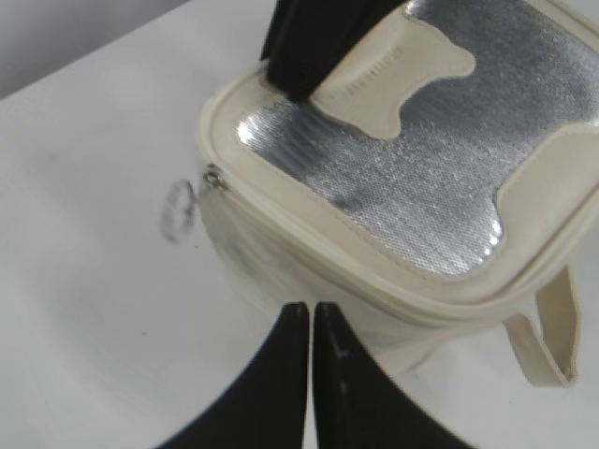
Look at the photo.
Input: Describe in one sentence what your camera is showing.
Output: A cream-rimmed object with a shiny, silvery top panel sits on a pale surface, with dark gripper parts reaching in from the top and bottom of the view.
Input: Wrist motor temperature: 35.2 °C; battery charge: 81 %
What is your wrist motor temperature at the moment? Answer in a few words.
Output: It is 35.2 °C.
Input: Tell me: the point at (x=177, y=121) or the point near (x=307, y=232), which is nearer the camera?
Output: The point near (x=307, y=232) is in front.
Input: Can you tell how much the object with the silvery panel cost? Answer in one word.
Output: Unknown
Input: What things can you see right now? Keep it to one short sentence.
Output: I see a cream and silver object, dark gripper parts and a pale surface.
